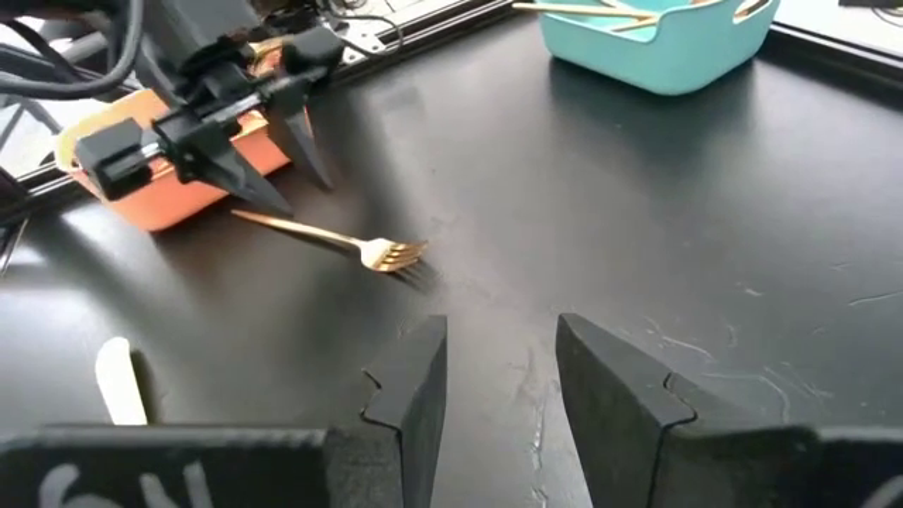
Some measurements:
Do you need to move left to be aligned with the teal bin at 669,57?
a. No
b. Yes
a

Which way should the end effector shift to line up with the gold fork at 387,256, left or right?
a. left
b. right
a

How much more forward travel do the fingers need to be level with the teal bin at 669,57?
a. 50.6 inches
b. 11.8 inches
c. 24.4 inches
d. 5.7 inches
b

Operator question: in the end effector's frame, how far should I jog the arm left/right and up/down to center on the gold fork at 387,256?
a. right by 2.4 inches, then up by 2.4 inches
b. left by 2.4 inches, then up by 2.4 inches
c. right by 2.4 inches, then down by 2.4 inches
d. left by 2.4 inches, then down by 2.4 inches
d

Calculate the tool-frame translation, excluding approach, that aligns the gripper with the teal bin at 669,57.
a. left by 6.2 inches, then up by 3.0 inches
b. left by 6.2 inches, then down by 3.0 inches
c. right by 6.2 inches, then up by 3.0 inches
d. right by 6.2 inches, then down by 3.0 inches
c

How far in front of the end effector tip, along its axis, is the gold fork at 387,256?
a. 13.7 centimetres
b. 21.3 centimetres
b

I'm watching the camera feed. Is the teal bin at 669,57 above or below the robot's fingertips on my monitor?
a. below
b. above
b

